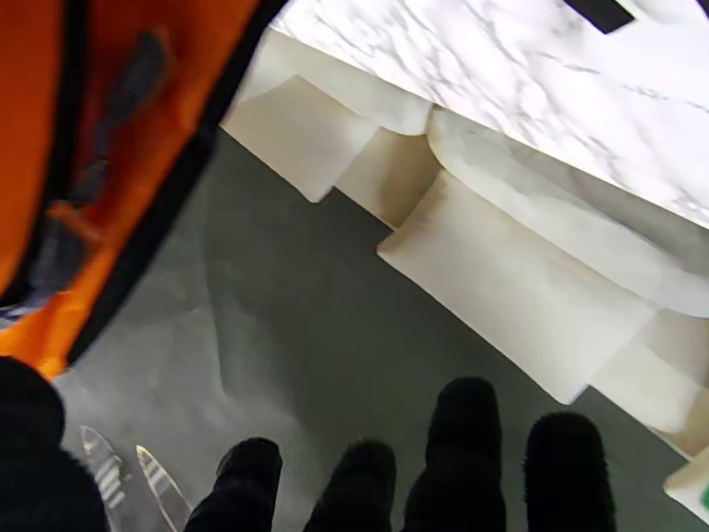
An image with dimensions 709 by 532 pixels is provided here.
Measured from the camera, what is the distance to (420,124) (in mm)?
776

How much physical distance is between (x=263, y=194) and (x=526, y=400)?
0.47 m

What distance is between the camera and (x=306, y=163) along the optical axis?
32.32 inches

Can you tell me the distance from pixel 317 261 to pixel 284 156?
7.40 inches

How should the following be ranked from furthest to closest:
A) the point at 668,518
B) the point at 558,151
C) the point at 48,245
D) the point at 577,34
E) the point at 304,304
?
the point at 304,304 > the point at 668,518 > the point at 558,151 > the point at 577,34 > the point at 48,245

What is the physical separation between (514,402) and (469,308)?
0.12 metres

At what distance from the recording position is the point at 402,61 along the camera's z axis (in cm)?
50.4

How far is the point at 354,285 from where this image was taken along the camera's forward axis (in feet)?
2.41

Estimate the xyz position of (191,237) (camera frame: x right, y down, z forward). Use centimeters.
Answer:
(-25.4, -4.4, 81.2)

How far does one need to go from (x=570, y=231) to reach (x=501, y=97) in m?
0.27

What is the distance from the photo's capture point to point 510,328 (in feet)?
2.19

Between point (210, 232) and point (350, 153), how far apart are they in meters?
0.24

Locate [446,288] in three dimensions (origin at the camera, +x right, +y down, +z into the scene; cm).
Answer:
(11.6, 3.1, 70.5)

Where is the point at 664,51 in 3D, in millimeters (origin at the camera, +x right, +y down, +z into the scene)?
(150, -104, 286)

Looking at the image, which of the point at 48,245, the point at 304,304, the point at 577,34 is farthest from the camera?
the point at 304,304

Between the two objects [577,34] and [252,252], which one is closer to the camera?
[577,34]

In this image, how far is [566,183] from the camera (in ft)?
2.20

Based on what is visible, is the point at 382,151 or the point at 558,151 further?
the point at 382,151

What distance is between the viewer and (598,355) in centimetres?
62.7

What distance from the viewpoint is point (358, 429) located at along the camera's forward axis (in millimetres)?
661

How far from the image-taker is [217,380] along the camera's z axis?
730 millimetres

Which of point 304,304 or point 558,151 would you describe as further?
point 304,304

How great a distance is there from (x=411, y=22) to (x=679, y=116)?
19.9cm
